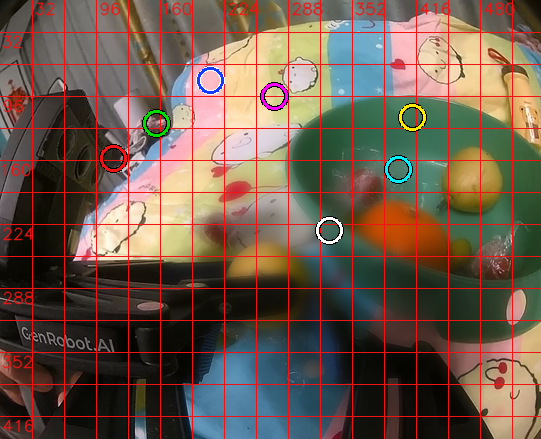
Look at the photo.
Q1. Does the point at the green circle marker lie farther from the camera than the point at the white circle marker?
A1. yes

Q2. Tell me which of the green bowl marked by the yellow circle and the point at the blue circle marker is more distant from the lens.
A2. The point at the blue circle marker.

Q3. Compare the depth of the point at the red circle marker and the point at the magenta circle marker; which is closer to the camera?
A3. The point at the magenta circle marker is nearer the lens.

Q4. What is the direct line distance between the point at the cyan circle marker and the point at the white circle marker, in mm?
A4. Roughly 160 mm in a straight line.

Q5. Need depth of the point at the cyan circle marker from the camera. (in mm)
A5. Its depth is about 194 mm.

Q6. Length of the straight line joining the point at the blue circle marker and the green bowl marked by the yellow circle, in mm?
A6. My estimate is 470 mm.

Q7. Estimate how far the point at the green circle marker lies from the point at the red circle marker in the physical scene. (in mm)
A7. I get 661 mm.

